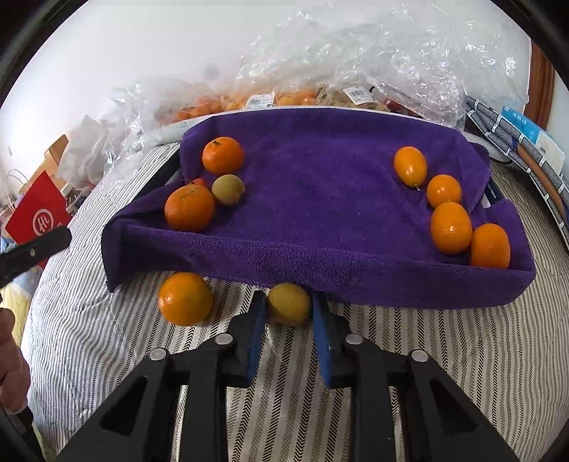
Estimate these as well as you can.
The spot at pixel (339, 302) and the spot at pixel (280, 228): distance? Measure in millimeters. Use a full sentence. Taking depth into account, the spot at pixel (339, 302) and the spot at pixel (280, 228) are 68 mm apart.
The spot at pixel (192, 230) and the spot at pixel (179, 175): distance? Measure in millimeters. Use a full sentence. Taking depth into account, the spot at pixel (192, 230) and the spot at pixel (179, 175) are 90 mm apart.
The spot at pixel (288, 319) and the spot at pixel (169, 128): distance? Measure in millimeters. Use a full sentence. Taking depth into account, the spot at pixel (288, 319) and the spot at pixel (169, 128) are 358 mm apart.
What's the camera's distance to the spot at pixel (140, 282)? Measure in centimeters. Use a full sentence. The spot at pixel (140, 282) has a depth from the camera of 15.0 cm.
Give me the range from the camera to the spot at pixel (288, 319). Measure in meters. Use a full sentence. In camera coordinates, the spot at pixel (288, 319) has a depth of 0.110 m.
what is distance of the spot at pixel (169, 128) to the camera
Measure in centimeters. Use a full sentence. The spot at pixel (169, 128) has a depth from the camera of 29.3 cm.
